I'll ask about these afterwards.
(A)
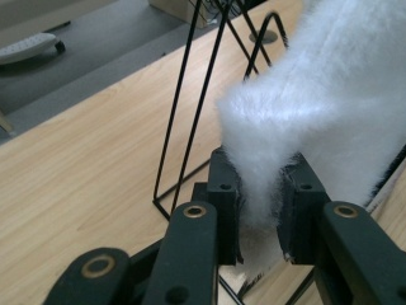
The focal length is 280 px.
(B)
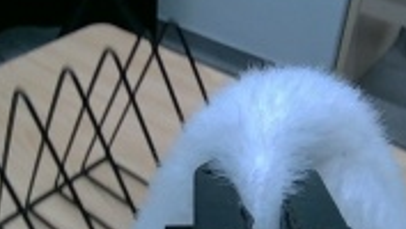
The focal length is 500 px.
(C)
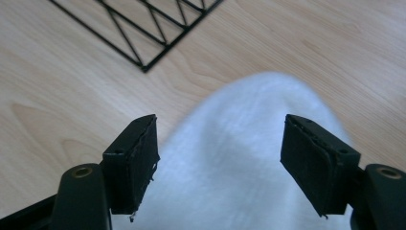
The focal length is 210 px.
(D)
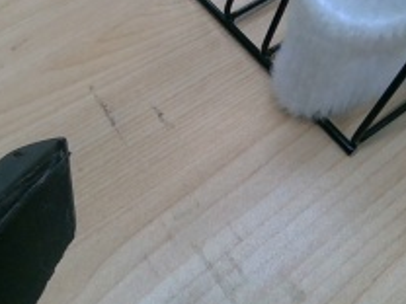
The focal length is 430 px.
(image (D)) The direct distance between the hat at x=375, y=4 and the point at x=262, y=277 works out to 10.9 centimeters.
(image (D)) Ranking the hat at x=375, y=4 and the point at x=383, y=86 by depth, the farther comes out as the point at x=383, y=86.
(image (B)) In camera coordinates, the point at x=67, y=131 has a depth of 53.2 centimeters.
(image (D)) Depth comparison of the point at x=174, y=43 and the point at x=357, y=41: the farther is the point at x=174, y=43.
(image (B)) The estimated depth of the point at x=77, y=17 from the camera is 162.2 centimeters.
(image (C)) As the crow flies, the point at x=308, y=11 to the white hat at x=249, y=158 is 19.4 centimeters.
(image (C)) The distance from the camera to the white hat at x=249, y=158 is 17.6 centimeters.
